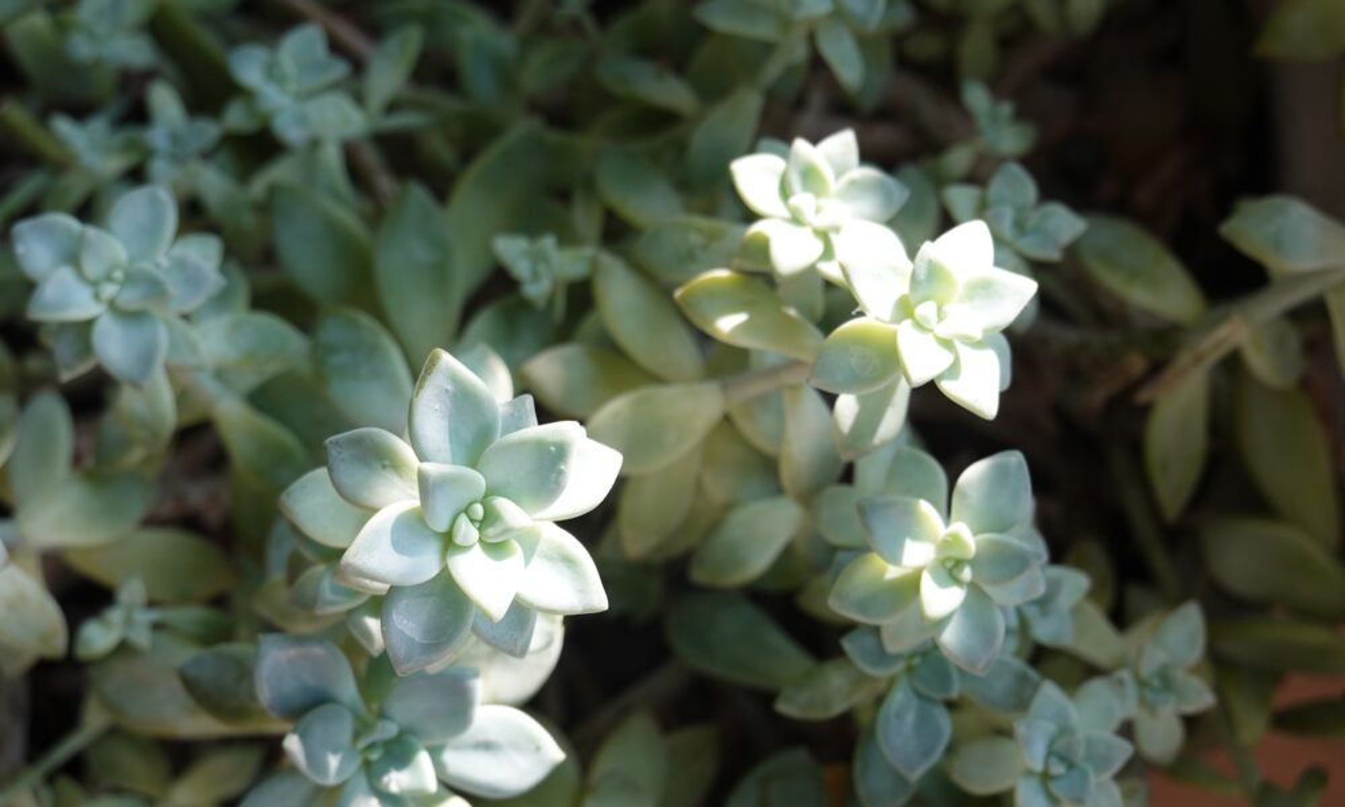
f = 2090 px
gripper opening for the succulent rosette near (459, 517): 5.9 cm
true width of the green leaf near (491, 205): 1.9 cm
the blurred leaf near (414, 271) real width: 1.9 cm
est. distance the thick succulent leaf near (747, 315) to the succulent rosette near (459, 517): 9.0 cm
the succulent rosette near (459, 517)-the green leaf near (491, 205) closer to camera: the succulent rosette
